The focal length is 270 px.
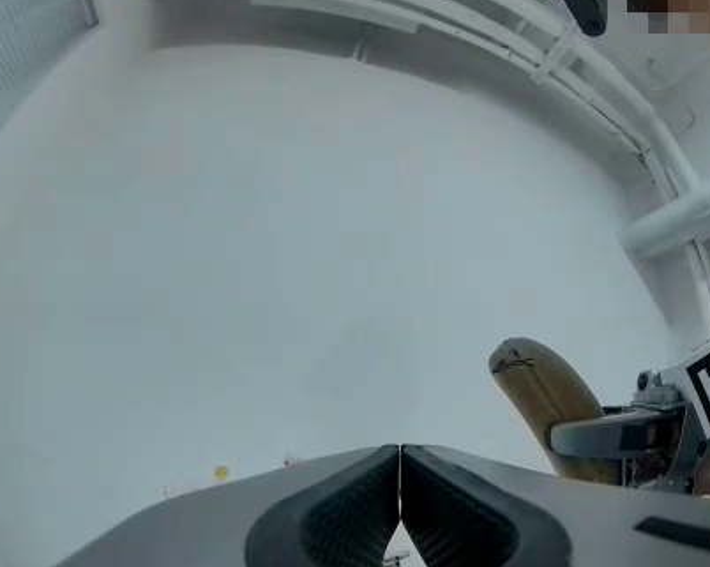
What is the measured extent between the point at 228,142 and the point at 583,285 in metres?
1.519

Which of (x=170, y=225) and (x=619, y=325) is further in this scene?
(x=619, y=325)

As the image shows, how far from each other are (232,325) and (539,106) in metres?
2.254

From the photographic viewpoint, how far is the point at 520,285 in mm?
844

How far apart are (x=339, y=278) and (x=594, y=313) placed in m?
1.094

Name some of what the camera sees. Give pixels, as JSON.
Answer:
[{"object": "glasses case", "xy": [546, 403]}]

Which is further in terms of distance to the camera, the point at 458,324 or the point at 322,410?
the point at 458,324

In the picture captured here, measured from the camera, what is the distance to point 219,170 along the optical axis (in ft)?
2.659

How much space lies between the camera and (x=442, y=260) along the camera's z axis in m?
0.816

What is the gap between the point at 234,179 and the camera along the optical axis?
80.5cm

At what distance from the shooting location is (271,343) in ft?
2.114

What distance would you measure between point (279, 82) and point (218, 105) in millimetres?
283

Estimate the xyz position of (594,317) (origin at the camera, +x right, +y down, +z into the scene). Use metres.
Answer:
(1.031, 0.122, 0.874)

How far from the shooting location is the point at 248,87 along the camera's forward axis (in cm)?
98.6

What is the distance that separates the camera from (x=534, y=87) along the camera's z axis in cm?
157.9

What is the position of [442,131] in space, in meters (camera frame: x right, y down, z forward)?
(0.365, -0.685, 1.074)

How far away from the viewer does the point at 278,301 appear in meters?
0.688

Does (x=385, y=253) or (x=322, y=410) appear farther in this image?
(x=385, y=253)
